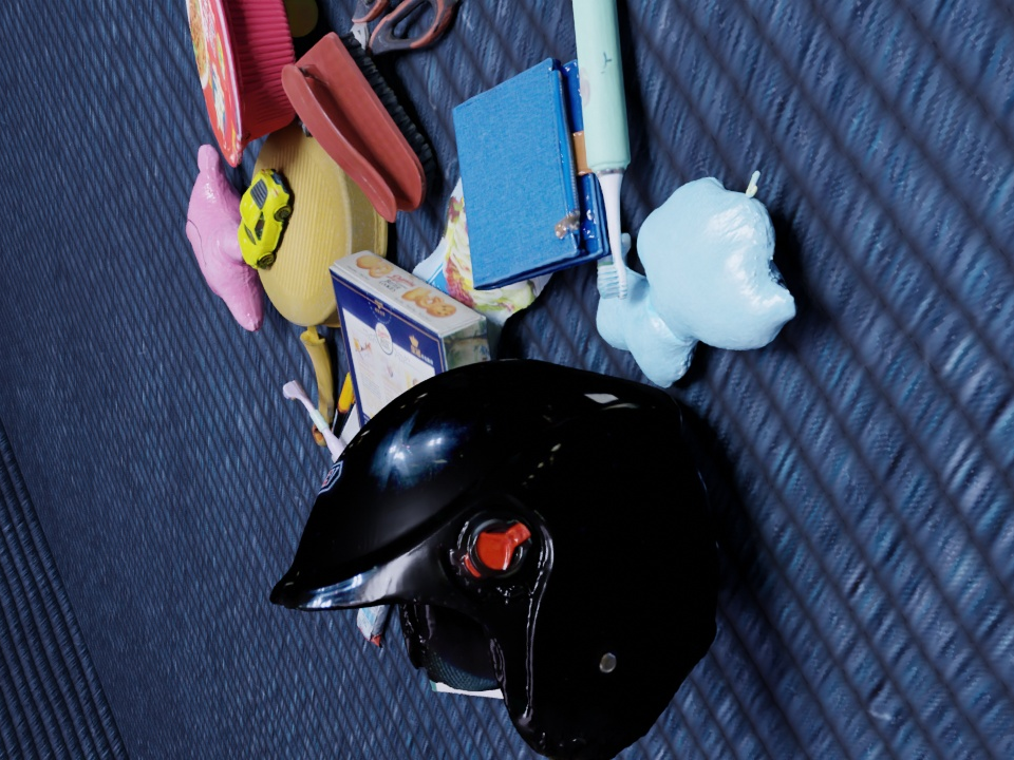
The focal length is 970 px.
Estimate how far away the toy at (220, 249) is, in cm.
105.6
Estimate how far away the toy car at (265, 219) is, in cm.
91.2
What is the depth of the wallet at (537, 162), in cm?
64.0
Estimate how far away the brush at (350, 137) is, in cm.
75.7
